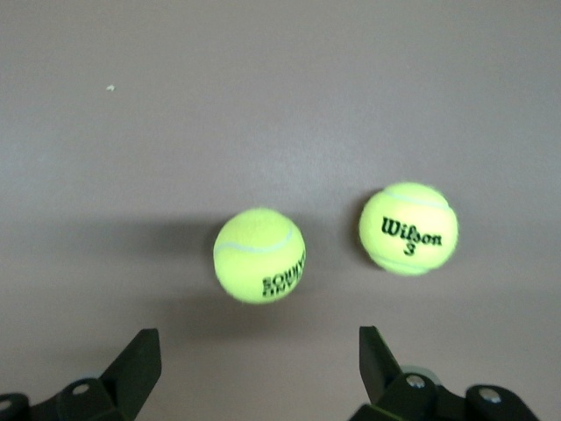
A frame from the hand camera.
> How wide is the fuzzy yellow-green tennis ball at (x=259, y=249) from the gripper's point of view (mm)? Digits only.
63
